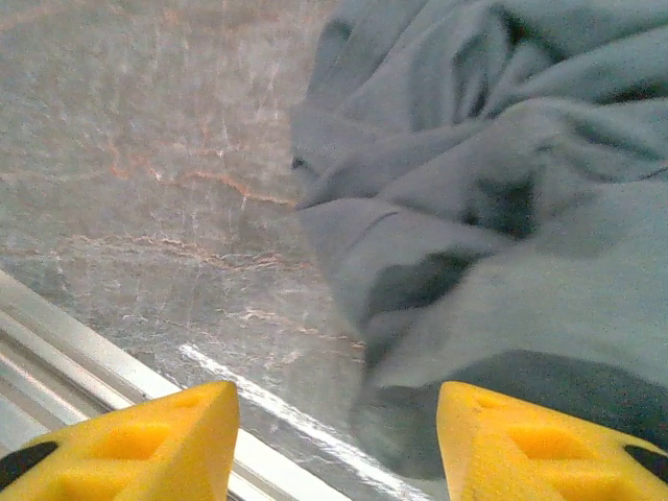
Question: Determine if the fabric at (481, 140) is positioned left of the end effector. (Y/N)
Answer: N

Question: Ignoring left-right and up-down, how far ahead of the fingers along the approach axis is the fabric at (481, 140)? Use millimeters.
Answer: approximately 80 millimeters

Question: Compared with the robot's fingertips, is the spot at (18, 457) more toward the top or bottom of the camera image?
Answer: bottom

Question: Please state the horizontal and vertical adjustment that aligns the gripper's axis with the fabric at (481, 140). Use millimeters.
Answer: 51 millimeters to the right; 43 millimeters up

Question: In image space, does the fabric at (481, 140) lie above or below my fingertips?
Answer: above

